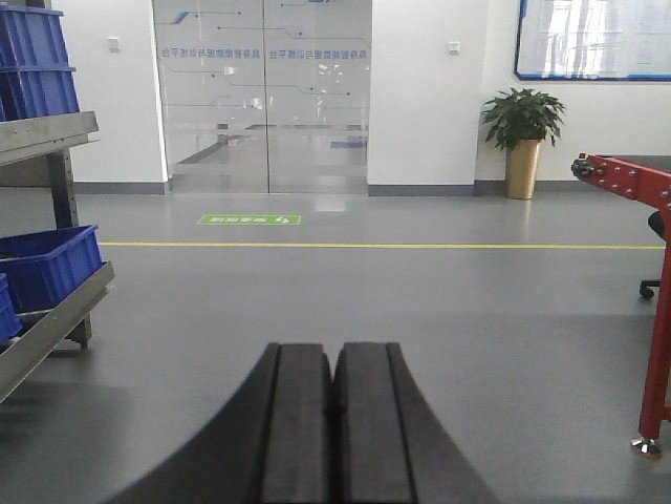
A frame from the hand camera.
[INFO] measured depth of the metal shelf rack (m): 1.51
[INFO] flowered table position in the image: not in the image
